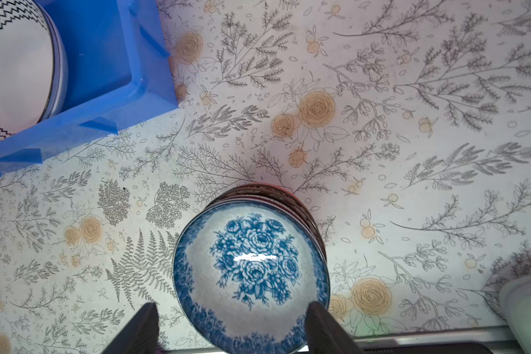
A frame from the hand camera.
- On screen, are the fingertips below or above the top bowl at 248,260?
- Below.
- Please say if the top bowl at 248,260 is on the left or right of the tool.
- Right.
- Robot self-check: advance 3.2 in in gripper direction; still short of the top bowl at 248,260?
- Yes.
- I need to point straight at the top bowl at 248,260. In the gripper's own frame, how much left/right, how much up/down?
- Right: 0.7 in and down: 2.9 in.
